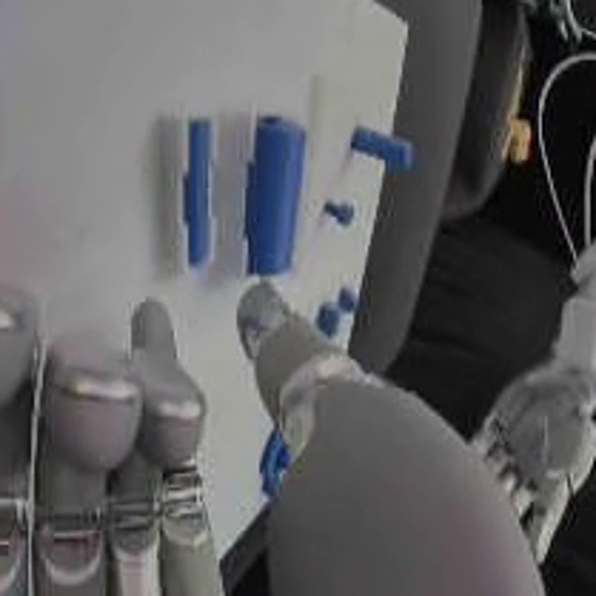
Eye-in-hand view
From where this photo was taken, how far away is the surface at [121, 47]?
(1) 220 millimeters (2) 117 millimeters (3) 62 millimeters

2

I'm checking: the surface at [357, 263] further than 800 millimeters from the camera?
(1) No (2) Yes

1

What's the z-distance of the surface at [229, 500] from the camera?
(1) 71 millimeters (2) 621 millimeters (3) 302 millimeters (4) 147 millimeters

3

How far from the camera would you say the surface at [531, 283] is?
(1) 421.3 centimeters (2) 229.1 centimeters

2

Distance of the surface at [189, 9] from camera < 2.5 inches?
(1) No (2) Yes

1

